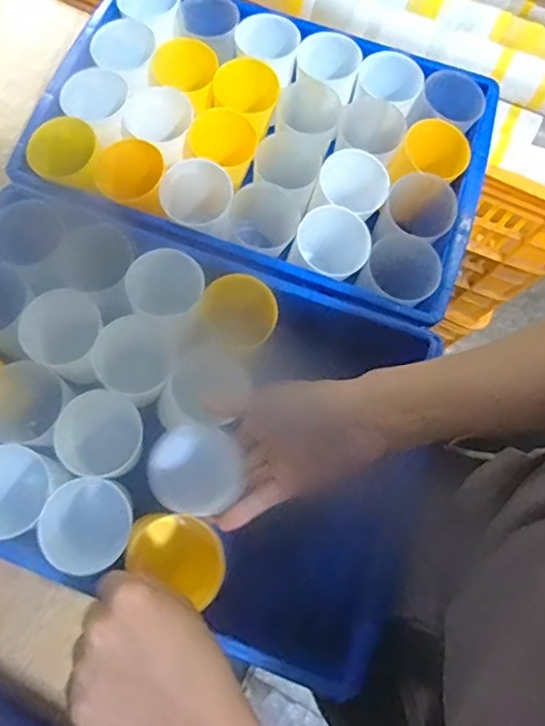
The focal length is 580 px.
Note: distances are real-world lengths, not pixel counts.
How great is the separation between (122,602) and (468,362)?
255 millimetres

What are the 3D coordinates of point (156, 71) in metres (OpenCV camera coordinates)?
(-0.112, -0.281, 0.522)

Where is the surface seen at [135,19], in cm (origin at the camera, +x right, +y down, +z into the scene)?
(-13.9, -34.8, 53.8)

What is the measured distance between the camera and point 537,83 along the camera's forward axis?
0.780 meters

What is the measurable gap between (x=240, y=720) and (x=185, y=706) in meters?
0.031

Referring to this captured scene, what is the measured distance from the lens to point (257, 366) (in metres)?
0.480

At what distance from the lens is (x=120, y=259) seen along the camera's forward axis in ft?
1.573

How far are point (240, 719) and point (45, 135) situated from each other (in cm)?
46.4

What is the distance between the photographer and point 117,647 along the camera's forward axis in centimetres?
33.2

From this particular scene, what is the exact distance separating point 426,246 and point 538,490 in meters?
0.220

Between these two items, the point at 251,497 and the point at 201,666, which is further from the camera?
the point at 251,497

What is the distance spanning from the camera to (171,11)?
0.548 metres

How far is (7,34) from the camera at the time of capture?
2.148 feet

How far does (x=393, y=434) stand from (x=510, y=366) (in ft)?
0.284

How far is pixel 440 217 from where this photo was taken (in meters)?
0.505

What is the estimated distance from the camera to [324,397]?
0.382m

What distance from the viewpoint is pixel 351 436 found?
380 mm

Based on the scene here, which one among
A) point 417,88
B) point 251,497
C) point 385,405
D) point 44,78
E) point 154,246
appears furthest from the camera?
point 44,78

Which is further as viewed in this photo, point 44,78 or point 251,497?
point 44,78

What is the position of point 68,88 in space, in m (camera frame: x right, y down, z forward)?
(-0.195, -0.262, 0.514)

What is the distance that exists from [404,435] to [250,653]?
18.3cm

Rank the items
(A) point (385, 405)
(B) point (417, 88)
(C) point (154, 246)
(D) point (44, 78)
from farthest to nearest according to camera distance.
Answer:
(D) point (44, 78), (B) point (417, 88), (C) point (154, 246), (A) point (385, 405)

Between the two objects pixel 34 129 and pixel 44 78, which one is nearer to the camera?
pixel 34 129
